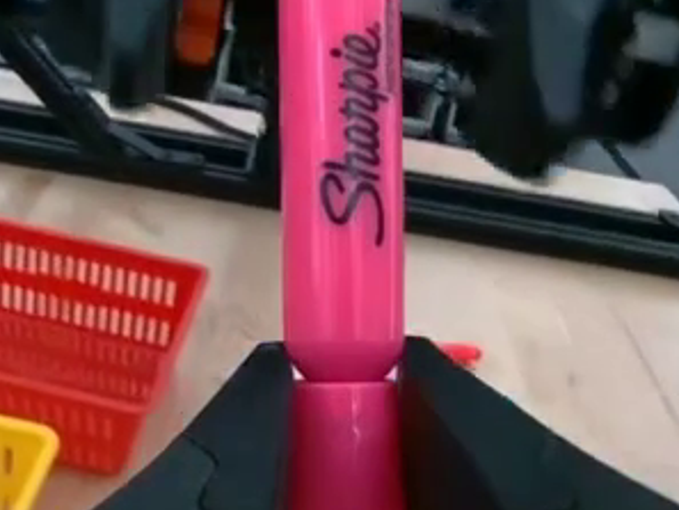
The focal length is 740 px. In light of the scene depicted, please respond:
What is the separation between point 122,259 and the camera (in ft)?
1.255

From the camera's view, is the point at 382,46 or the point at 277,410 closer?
the point at 277,410

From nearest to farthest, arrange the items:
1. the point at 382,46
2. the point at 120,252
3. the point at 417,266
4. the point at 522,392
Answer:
the point at 382,46
the point at 120,252
the point at 522,392
the point at 417,266

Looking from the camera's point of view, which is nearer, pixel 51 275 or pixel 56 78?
pixel 51 275

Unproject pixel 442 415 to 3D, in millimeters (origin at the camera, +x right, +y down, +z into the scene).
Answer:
(11, 17, 81)

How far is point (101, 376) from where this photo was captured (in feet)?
1.243

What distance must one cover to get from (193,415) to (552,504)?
32.7 cm

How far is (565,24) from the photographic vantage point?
14.3 centimetres

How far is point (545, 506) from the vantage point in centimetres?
6.3

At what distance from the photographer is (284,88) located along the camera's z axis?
10.3cm

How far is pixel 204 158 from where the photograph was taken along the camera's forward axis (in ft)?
1.923

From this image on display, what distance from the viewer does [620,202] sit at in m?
0.692

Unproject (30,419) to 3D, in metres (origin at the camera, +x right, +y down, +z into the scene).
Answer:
(-0.129, 0.069, 0.298)

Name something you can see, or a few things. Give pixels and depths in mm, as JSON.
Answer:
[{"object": "pink marker", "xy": [339, 101], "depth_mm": 100}]

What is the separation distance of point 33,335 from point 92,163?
7.51 inches

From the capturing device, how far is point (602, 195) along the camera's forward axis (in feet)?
2.295

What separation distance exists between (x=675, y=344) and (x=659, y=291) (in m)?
0.068

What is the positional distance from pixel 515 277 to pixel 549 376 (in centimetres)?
11.0
